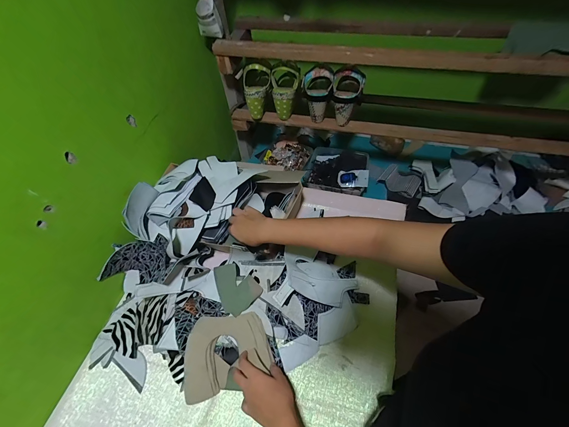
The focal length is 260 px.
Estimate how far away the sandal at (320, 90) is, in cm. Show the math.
Opposite edges: (320, 64), (314, 122)
True span ≈ 16.2 cm
Span in the image = √((320 − 314)² + (122 − 64)²) = 58 px
Depth = focal length × true span / span in the image = 260 × 16.2 / 58 = 72.6 cm
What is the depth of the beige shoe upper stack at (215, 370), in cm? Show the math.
Opposite edges: (205, 316), (204, 401)
True span ≈ 16.4 cm
Span in the image = √((205 − 204)² + (401 − 316)²) = 85 px
Depth = focal length × true span / span in the image = 260 × 16.4 / 85 = 50.2 cm
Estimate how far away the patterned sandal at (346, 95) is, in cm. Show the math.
Opposite edges: (351, 65), (343, 126)
True span ≈ 16.6 cm
Span in the image = √((351 − 343)² + (126 − 65)²) = 62 px
Depth = focal length × true span / span in the image = 260 × 16.6 / 62 = 69.6 cm
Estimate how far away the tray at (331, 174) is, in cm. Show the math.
Opposite edges: (305, 167), (368, 176)
True span ≈ 22.1 cm
Span in the image = √((368 − 305)² + (176 − 167)²) = 64 px
Depth = focal length × true span / span in the image = 260 × 22.1 / 64 = 89.8 cm
